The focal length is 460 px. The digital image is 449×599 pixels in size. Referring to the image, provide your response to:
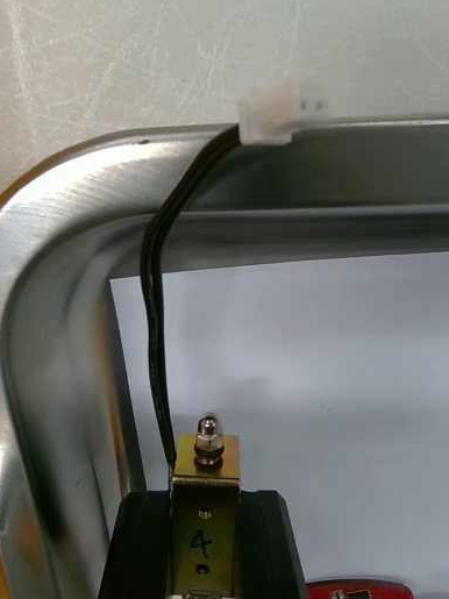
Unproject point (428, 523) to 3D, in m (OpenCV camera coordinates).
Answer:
(0.055, 0.061, 0.127)

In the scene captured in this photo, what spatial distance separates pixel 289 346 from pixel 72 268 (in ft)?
0.167

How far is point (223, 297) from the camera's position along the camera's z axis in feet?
0.332

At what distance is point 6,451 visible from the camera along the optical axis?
0.278 ft

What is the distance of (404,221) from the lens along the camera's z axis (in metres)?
0.094

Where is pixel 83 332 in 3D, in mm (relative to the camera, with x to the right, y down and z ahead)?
(-31, 7, 98)

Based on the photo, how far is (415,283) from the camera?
102mm

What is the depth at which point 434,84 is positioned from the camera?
0.294 feet

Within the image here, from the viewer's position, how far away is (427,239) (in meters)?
0.097

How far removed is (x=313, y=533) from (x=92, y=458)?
0.211ft

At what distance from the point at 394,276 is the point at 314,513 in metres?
0.068

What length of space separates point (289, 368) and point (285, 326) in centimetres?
1.1

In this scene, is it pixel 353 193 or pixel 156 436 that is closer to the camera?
pixel 353 193

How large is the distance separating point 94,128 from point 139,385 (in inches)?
2.28

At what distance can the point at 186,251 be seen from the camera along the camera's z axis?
3.79 inches

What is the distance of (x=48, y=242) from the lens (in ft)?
0.229

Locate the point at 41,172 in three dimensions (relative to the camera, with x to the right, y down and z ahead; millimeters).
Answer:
(-27, -18, 65)

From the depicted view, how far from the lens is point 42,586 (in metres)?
0.098

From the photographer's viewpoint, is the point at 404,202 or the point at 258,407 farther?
the point at 258,407

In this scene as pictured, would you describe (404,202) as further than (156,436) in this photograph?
No

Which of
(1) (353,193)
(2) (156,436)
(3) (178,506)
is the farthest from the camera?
(2) (156,436)

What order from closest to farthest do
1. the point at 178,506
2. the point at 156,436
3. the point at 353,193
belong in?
the point at 353,193 → the point at 178,506 → the point at 156,436

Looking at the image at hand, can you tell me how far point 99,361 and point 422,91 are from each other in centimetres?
8.8
